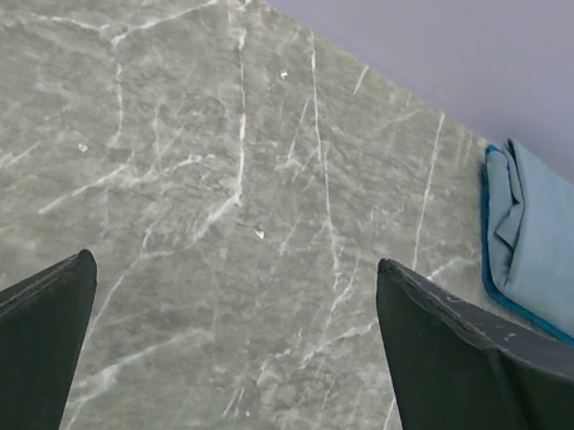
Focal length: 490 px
The camera is separated from the spot at x=510, y=259 by 655 mm.
The image puts the spot at x=462, y=321 at a depth of 96 mm.
The distance from the camera to the spot at x=241, y=73 is 519 mm.
Of the spot at x=161, y=257 and the spot at x=533, y=299, the camera is closer to the spot at x=161, y=257.
From where the picture was taken, the spot at x=10, y=155 is about 354 mm away.
The camera is separated from the spot at x=351, y=152 by 583 mm.
